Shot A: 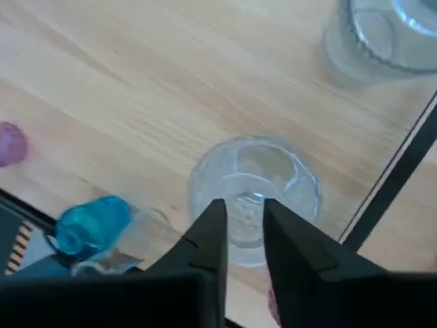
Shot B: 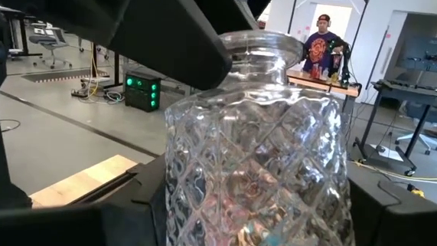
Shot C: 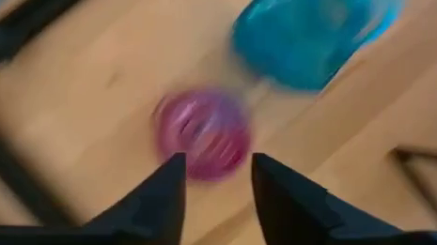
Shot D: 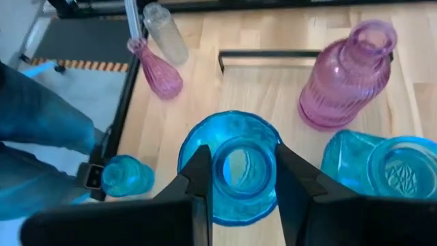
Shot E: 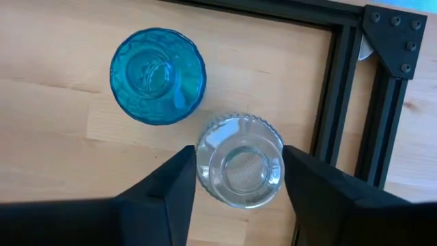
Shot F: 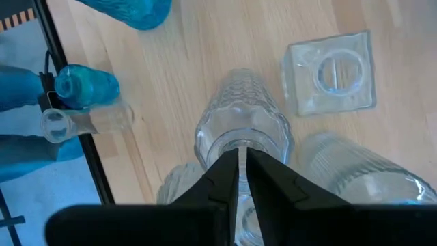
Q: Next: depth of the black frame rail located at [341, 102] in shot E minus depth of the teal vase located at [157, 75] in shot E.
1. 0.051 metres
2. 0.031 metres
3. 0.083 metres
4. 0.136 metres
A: 3.
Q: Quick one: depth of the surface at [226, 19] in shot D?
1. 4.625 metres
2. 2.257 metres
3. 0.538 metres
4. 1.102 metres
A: 3.
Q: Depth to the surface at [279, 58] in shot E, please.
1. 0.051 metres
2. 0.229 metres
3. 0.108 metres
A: 2.
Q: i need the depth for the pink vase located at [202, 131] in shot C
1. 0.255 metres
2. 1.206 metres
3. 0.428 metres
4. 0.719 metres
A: 1.
